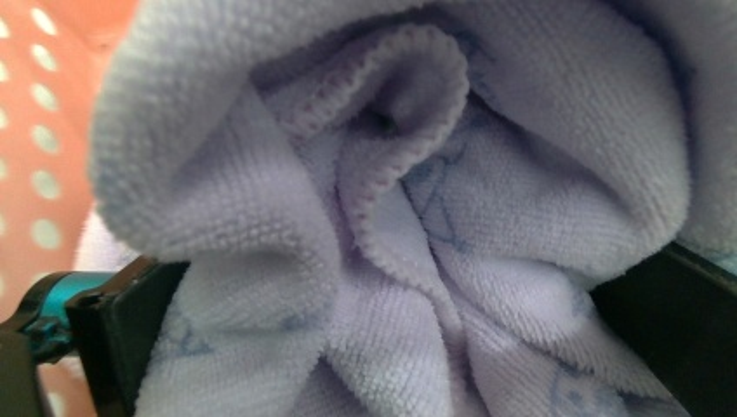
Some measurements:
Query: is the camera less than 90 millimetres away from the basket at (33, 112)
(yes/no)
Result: No.
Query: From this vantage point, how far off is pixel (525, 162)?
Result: ~63 millimetres.
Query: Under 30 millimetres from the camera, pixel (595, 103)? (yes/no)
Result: No.
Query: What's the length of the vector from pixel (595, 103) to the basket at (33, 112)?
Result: ~149 millimetres.
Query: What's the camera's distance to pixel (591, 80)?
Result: ~52 millimetres.
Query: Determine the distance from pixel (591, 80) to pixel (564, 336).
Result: ~41 millimetres.
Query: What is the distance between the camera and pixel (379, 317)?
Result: ~62 millimetres.
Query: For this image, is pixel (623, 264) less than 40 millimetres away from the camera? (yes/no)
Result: No.
